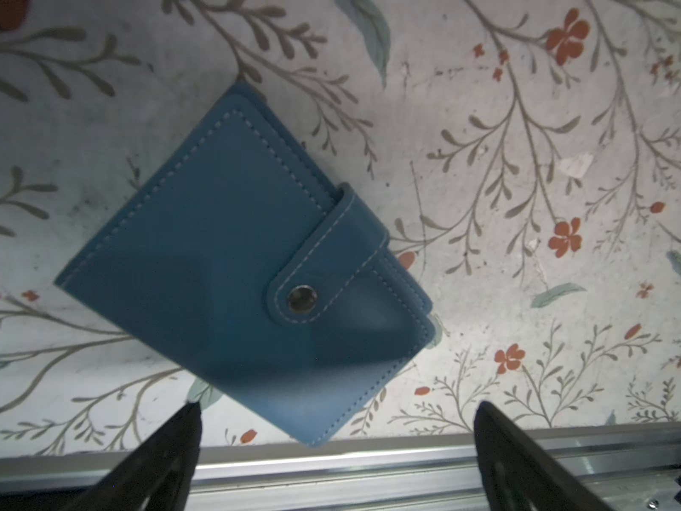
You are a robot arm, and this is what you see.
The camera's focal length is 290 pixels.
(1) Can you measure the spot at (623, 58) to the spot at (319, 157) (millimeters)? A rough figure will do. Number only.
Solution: 118
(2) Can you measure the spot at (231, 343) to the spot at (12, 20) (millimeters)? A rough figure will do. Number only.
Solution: 98
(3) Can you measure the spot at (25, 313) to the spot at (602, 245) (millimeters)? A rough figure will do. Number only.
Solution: 237
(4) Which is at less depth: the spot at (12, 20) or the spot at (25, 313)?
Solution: spot at (12, 20)
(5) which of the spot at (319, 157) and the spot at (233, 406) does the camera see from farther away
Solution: spot at (233, 406)
